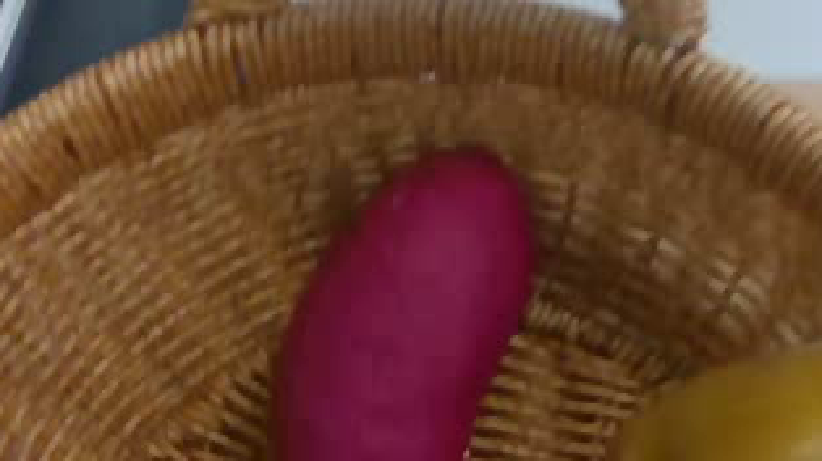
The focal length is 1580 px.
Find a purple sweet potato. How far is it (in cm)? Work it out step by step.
Pixel: (407, 320)
Edge pixels: (282, 352), (472, 419)
Span in pixels = √((472 − 282)² + (419 − 352)²) = 201 px
Actual span ≈ 4.4 cm
Distance = focal length × actual span ÷ span in pixels = 1580 × 4.4 ÷ 201 = 34.6 cm
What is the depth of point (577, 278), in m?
0.36
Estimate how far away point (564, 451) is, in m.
0.36
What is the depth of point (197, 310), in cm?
36.5
